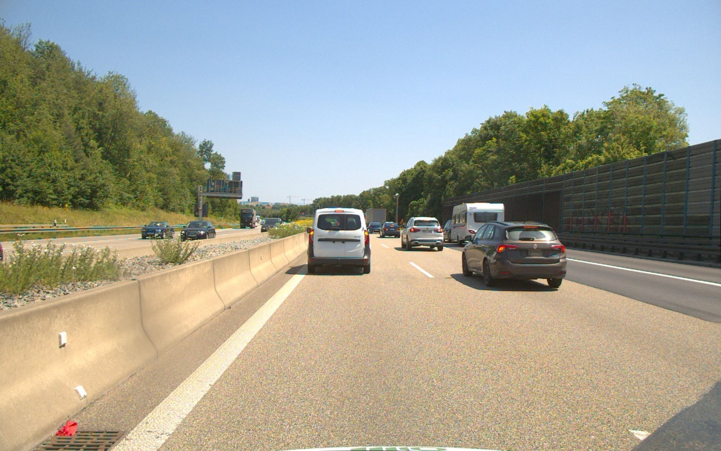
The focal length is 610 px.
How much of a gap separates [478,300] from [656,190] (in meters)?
23.5

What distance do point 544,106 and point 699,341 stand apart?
63.2 metres

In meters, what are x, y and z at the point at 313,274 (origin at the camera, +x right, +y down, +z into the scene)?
(-1.40, 1.33, 16.10)

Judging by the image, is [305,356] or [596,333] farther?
[596,333]

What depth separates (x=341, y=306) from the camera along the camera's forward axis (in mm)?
10330

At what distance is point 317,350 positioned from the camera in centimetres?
689

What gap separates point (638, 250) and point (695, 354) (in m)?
25.2

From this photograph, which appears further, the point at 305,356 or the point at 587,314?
the point at 587,314

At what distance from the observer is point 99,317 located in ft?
17.7

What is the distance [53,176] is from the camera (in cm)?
5947

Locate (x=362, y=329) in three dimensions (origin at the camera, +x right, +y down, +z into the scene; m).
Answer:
(-0.05, 1.39, 8.19)

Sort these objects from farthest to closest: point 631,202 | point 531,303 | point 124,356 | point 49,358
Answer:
point 631,202 > point 531,303 > point 124,356 > point 49,358

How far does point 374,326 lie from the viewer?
841 cm

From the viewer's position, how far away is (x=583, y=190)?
132 feet

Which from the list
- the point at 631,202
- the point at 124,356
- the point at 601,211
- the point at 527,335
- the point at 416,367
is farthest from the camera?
the point at 601,211

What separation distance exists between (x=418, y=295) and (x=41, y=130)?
64564 millimetres

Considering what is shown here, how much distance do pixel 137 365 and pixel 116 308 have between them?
57cm

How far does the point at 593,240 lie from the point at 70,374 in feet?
123

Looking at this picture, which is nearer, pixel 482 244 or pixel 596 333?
pixel 596 333

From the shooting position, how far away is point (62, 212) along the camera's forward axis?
57062 mm

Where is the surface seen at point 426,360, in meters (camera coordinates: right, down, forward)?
(0.64, 1.41, 6.49)

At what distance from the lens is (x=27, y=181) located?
53713mm

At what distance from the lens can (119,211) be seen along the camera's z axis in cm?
7466
